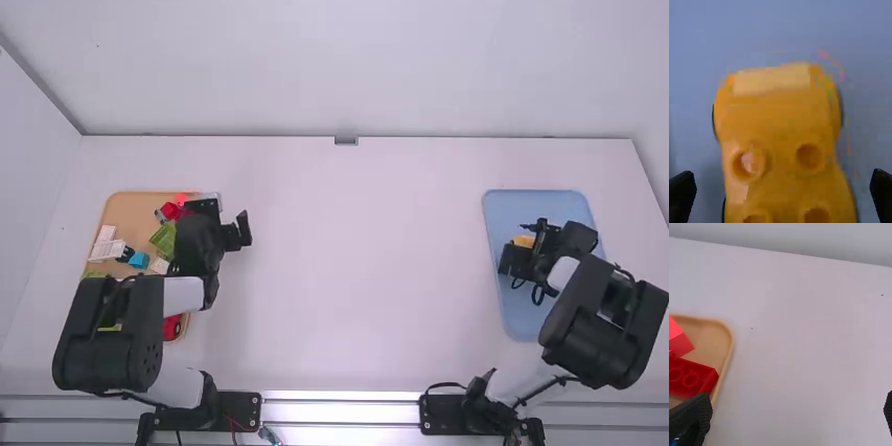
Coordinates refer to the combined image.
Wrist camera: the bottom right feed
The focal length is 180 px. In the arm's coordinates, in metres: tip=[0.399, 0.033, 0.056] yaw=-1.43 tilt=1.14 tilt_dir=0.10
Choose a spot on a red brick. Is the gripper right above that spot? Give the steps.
Red brick: at (680, 372)
Where the gripper would land: (790, 436)
Gap right in the picture ≈ -0.105 m
Gap up in the picture ≈ 0.045 m
Picture right, in the arm's axes = (cos(yaw), sin(yaw)) = (cos(-1.43), sin(-1.43)) = (0.140, -0.990)
Picture up, in the arm's axes = (-sin(yaw), cos(yaw)) = (0.990, 0.140)
Move = gap right × picture right + gap up × picture up = -0.105 × (0.140, -0.990) + 0.045 × (0.990, 0.140) = (0.030, 0.110) m
Goal = tip + move = (0.399, 0.033) + (0.030, 0.110) = (0.429, 0.143) m
Length of the move = √(0.030² + 0.110²) = 0.114 m
Lined up (within 0.02 m)? 0.114 ≥ 0.02, so no
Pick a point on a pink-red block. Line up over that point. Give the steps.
Pink-red block: at (674, 337)
Where the gripper would land: (790, 436)
Gap right in the picture ≈ -0.120 m
Gap up in the picture ≈ 0.080 m
Picture right, in the arm's axes = (cos(yaw), sin(yaw)) = (cos(-1.43), sin(-1.43)) = (0.140, -0.990)
Picture up, in the arm's axes = (-sin(yaw), cos(yaw)) = (0.990, 0.140)
Move = gap right × picture right + gap up × picture up = -0.120 × (0.140, -0.990) + 0.080 × (0.990, 0.140) = (0.062, 0.130) m
Goal = tip + move = (0.399, 0.033) + (0.062, 0.130) = (0.461, 0.163) m
Length of the move = √(0.062² + 0.130²) = 0.144 m
Lined up to begin with (within 0.02 m)? 0.144 ≥ 0.02, so no
